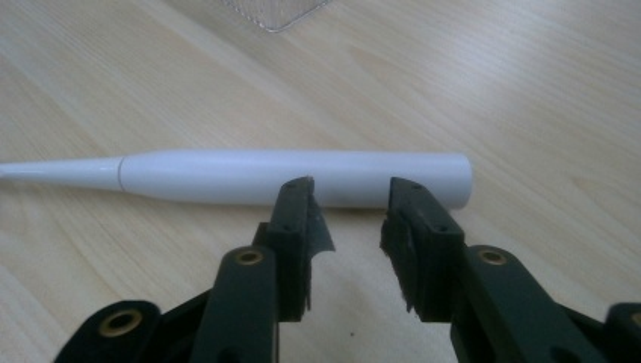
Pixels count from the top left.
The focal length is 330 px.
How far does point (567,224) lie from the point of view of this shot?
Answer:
about 158 mm
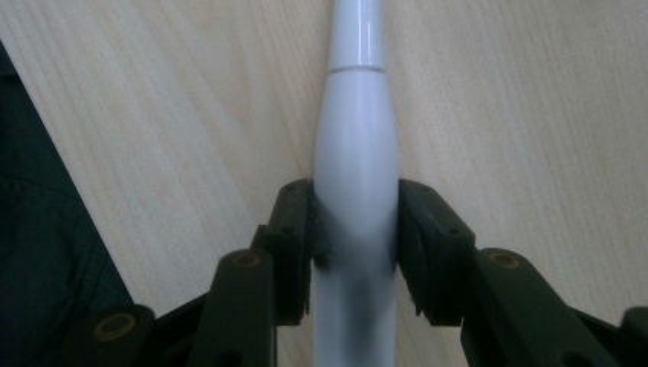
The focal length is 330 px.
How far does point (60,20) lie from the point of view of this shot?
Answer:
about 104 mm
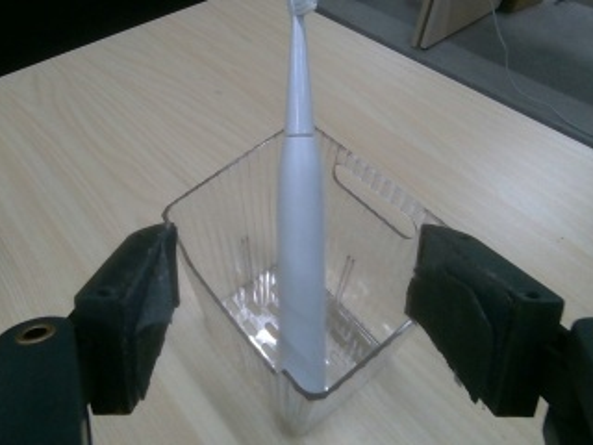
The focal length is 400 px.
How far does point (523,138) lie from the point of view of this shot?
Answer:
about 392 mm
